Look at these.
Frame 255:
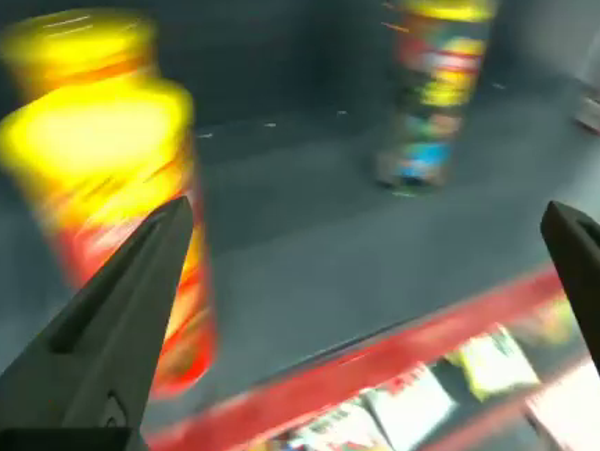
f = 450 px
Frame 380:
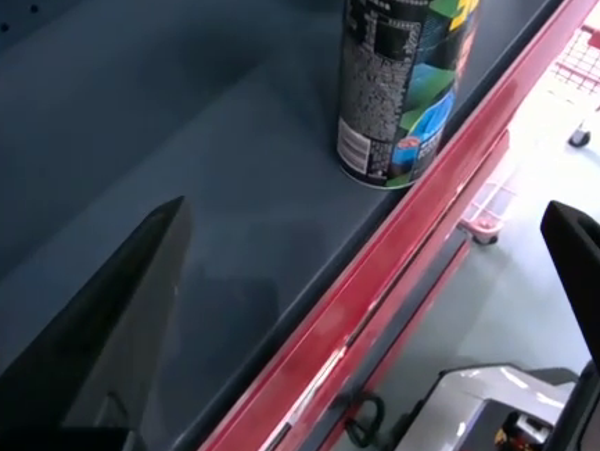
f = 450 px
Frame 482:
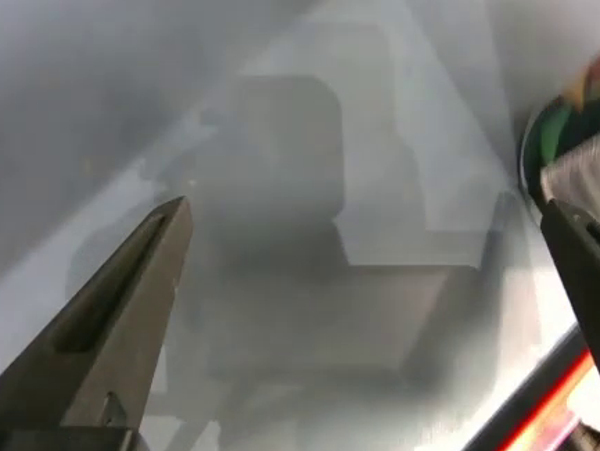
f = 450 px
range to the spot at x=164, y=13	165 mm.
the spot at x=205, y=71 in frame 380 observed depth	332 mm.
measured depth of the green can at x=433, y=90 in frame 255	430 mm.
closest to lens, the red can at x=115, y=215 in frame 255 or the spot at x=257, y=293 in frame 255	The red can at x=115, y=215 in frame 255.
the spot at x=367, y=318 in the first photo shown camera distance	383 mm.
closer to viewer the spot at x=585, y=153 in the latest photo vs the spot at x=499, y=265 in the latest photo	The spot at x=585, y=153 in the latest photo.
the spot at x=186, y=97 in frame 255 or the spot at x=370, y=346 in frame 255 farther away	The spot at x=186, y=97 in frame 255.
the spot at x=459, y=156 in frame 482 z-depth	146 mm.
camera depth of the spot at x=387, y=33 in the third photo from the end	546 mm.
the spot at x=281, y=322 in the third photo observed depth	140 mm.
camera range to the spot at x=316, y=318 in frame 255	383 mm.
